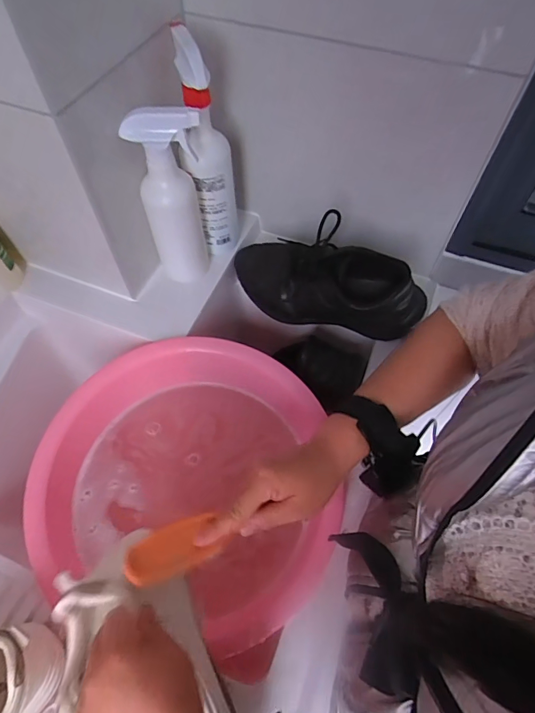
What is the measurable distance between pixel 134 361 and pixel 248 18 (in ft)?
1.38

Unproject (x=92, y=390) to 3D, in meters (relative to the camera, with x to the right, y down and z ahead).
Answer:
(-0.218, 0.042, 0.521)

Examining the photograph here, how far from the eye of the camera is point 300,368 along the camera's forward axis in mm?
584

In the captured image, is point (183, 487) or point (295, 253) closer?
point (183, 487)

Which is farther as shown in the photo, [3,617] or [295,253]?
[295,253]

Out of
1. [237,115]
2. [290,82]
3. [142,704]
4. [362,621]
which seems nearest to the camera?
[142,704]

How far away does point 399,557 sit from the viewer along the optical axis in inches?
13.14

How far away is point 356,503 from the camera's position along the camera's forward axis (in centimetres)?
49.9

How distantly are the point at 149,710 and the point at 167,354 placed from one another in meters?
0.38

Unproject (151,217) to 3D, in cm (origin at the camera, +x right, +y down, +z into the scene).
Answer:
(-14.6, -17.5, 52.4)

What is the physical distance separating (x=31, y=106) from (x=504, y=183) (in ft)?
1.93

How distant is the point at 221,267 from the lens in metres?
0.66

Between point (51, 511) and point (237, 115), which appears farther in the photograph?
point (237, 115)

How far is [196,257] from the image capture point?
60.7 centimetres

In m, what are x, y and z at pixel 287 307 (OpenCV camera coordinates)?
(0.030, -0.073, 0.620)

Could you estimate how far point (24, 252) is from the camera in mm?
614

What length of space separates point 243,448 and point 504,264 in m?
0.52

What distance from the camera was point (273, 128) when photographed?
597 mm

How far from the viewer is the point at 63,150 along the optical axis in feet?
1.33

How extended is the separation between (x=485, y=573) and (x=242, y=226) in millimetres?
614

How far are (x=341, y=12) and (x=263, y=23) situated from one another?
0.322ft

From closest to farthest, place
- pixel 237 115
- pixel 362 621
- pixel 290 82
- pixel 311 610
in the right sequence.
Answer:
pixel 362 621 < pixel 311 610 < pixel 290 82 < pixel 237 115

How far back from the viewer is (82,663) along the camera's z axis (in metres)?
0.34
